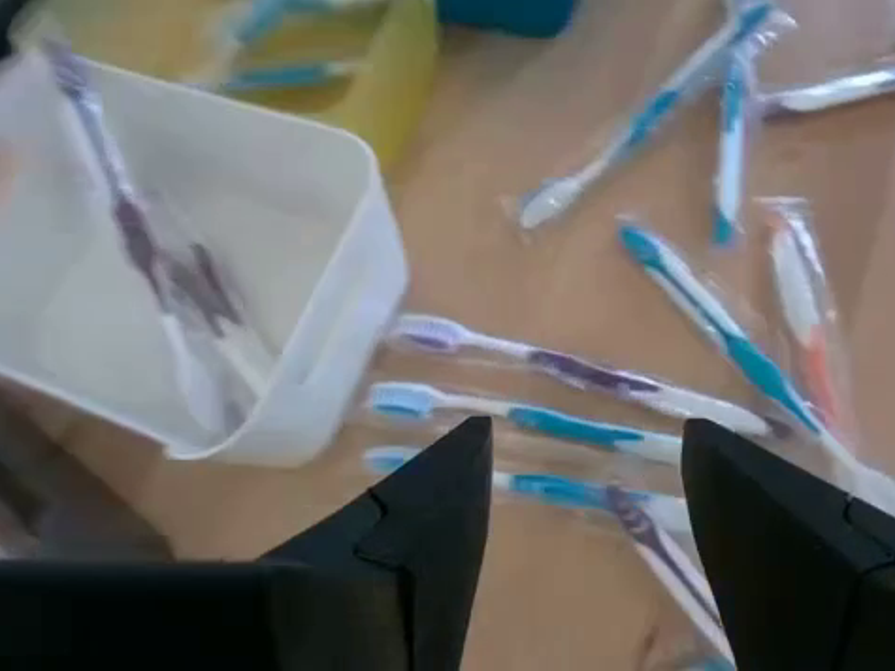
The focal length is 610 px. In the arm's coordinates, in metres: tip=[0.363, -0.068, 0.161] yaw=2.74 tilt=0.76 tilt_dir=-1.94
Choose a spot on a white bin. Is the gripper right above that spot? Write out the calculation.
White bin: pixel (36, 296)
Spot straight below the gripper: (567, 534)
Error right in the picture ≈ -0.270 m
Error up in the picture ≈ 0.118 m
Picture right, in the arm's axes = (cos(yaw), sin(yaw)) = (cos(2.74), sin(2.74)) = (-0.920, 0.391)
Picture up, in the arm's axes = (-sin(yaw), cos(yaw)) = (-0.391, -0.920)
Move = error right * picture right + error up * picture up = -0.270 * (-0.920, 0.391) + 0.118 * (-0.391, -0.920) = (0.202, -0.214) m
Goal = tip + move = (0.363, -0.068) + (0.202, -0.214) = (0.565, -0.282) m
Distance to move = sqrt(0.202^2 + (-0.214)^2) = 0.294 m
Lined up (within 0.02 m)? 0.294 >= 0.02, so no
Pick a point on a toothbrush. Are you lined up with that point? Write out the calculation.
Toothbrush: pixel (434, 334)
Spot straight below the gripper: (567, 534)
Error right in the picture ≈ -0.061 m
Error up in the picture ≈ 0.090 m
Picture right, in the arm's axes = (cos(yaw), sin(yaw)) = (cos(2.74), sin(2.74)) = (-0.920, 0.391)
Picture up, in the arm's axes = (-sin(yaw), cos(yaw)) = (-0.391, -0.920)
Move = error right * picture right + error up * picture up = -0.061 * (-0.920, 0.391) + 0.090 * (-0.391, -0.920) = (0.021, -0.107) m
Goal = tip + move = (0.363, -0.068) + (0.021, -0.107) = (0.384, -0.175) m
Distance to move = sqrt(0.021^2 + (-0.107)^2) = 0.109 m
Lined up (within 0.02 m)? 0.109 >= 0.02, so no
